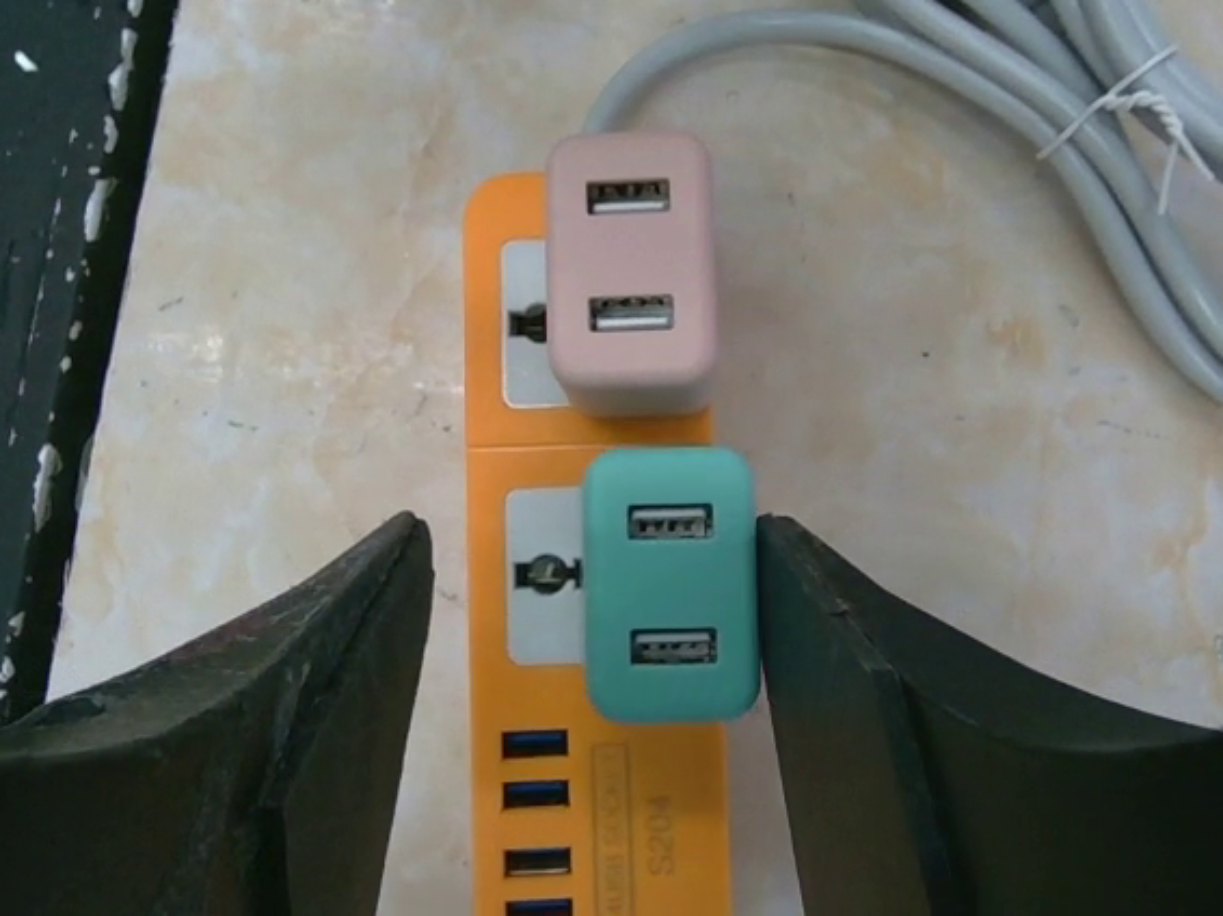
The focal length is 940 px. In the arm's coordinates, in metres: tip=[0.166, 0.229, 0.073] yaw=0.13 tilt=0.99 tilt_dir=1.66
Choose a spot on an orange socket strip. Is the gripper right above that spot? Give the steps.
Orange socket strip: at (636, 834)
Where the gripper would land: (595, 532)
Gap right in the picture ≈ 0.010 m
Gap up in the picture ≈ -0.057 m
Picture right, in the arm's axes = (cos(yaw), sin(yaw)) = (cos(0.13), sin(0.13)) = (0.992, 0.130)
Picture up, in the arm's axes = (-sin(yaw), cos(yaw)) = (-0.130, 0.992)
Move = gap right × picture right + gap up × picture up = 0.010 × (0.992, 0.130) + (-0.057) × (-0.130, 0.992) = (0.017, -0.055) m
Goal = tip + move = (0.166, 0.229) + (0.017, -0.055) = (0.183, 0.174) m
Distance to move = √(0.017² + (-0.055)²) = 0.058 m
Lined up (within 0.02 m)? 0.058 ≥ 0.02, so no
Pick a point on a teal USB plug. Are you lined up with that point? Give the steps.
Teal USB plug: at (668, 495)
Where the gripper would land: (595, 532)
Gap right in the picture ≈ 0.010 m
Gap up in the picture ≈ 0.006 m
Picture right, in the arm's axes = (cos(yaw), sin(yaw)) = (cos(0.13), sin(0.13)) = (0.992, 0.130)
Picture up, in the arm's axes = (-sin(yaw), cos(yaw)) = (-0.130, 0.992)
Move = gap right × picture right + gap up × picture up = 0.010 × (0.992, 0.130) + 0.006 × (-0.130, 0.992) = (0.009, 0.007) m
Goal = tip + move = (0.166, 0.229) + (0.009, 0.007) = (0.175, 0.236) m
Distance to move = √(0.009² + 0.007²) = 0.011 m
Lined up (within 0.02 m)? 0.011 < 0.02, so yes
